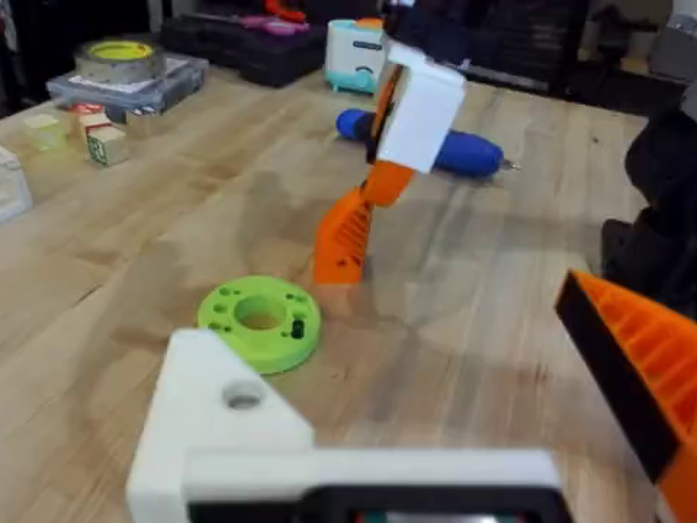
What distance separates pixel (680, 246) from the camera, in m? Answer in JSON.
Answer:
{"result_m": 0.41}
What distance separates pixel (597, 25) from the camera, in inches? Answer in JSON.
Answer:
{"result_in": 61}
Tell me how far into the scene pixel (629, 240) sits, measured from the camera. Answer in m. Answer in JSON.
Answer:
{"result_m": 0.46}
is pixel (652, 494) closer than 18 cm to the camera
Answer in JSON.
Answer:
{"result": false}
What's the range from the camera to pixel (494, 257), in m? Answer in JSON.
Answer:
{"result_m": 0.51}
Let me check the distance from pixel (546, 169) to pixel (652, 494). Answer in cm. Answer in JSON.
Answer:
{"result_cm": 44}
